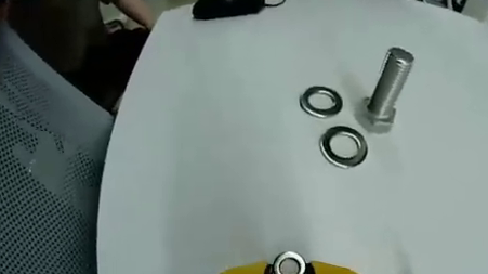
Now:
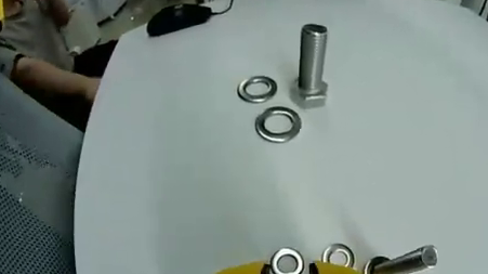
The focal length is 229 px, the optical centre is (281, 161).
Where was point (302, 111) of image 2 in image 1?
[368, 135]
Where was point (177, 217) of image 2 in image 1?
[227, 237]
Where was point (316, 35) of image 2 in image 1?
[402, 62]
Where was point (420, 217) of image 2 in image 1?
[462, 260]
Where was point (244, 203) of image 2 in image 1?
[304, 231]
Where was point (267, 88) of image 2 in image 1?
[332, 103]
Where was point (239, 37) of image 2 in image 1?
[297, 36]
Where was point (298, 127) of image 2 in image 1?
[363, 153]
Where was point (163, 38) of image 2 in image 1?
[210, 24]
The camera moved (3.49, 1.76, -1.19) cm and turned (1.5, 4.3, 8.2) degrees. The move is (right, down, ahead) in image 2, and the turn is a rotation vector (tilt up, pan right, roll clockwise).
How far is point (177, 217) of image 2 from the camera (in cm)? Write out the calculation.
Same point in image 1: (227, 237)
Lens distortion: too large to triangulate
Depth ≈ 14.1 cm
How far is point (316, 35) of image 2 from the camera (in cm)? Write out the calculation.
Same point in image 1: (402, 62)
Lens distortion: too large to triangulate
Depth ≈ 13.9 cm
